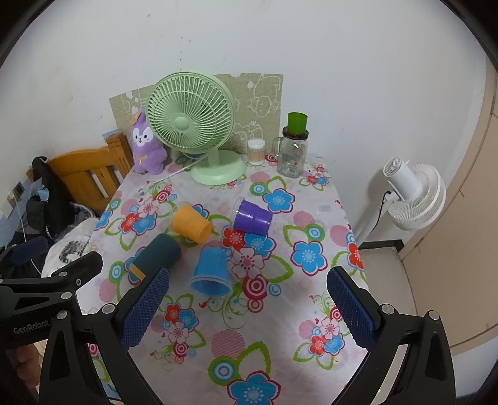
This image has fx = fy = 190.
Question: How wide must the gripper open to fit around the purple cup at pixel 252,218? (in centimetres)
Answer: My estimate is 7.3 centimetres.

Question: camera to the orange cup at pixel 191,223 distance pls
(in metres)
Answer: The depth is 0.379 metres.

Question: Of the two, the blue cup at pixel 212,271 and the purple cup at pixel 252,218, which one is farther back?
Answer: The purple cup sits farther back.

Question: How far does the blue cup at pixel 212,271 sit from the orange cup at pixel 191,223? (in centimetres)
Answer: Straight line: 12.5 centimetres.

